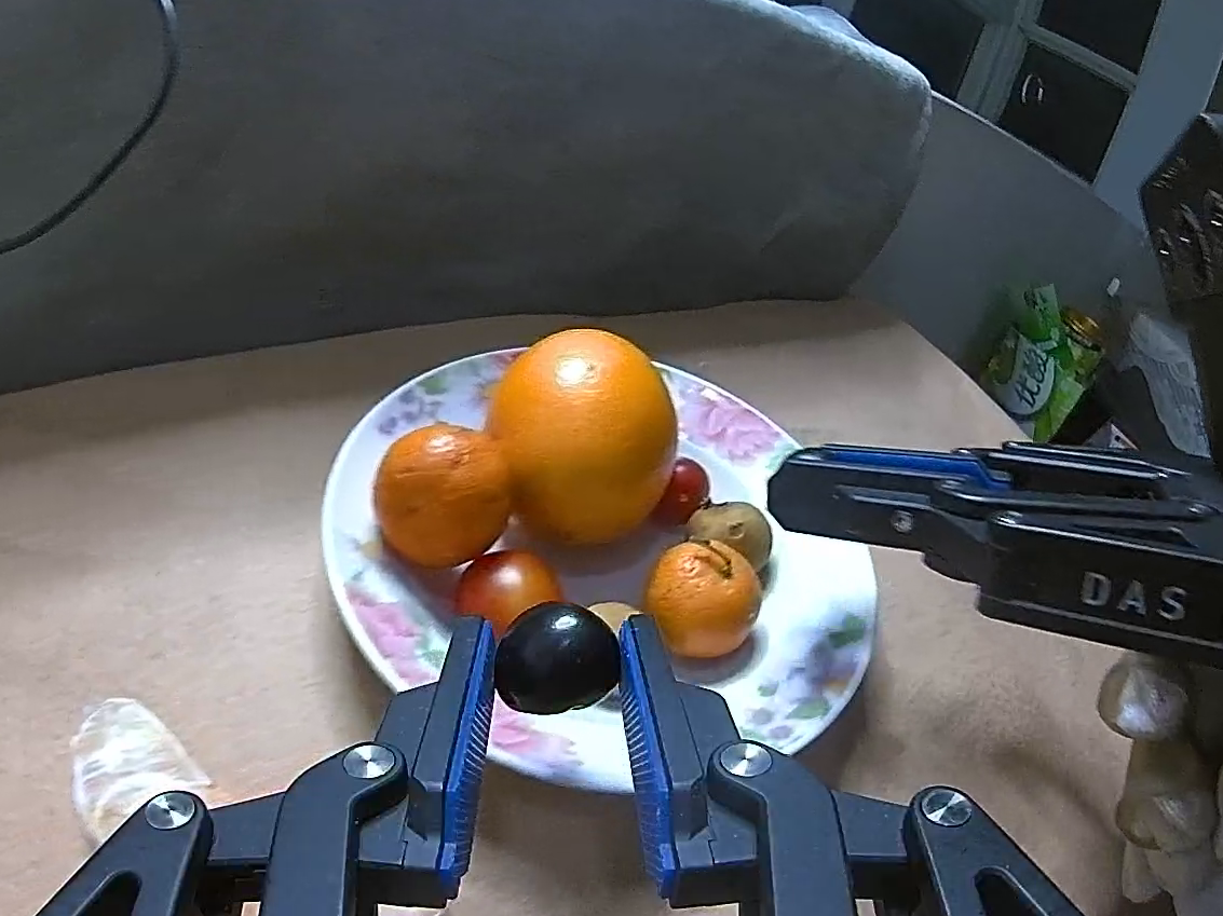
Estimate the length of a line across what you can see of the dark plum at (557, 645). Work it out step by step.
Real span ~ 2.1 cm
Edges: (557, 602), (557, 714)
Span in pixels = 714 - 602 = 112 px
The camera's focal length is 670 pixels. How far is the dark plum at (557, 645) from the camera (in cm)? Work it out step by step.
Distance = focal length * real span / span in pixels = 670 * 2.1 / 112 = 12.6 cm
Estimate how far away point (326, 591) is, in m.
0.198
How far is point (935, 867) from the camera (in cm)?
5.5
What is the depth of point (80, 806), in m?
0.111
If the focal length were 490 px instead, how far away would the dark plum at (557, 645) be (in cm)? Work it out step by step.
Distance = focal length * real span / span in pixels = 490 * 2.1 / 112 = 9.2 cm
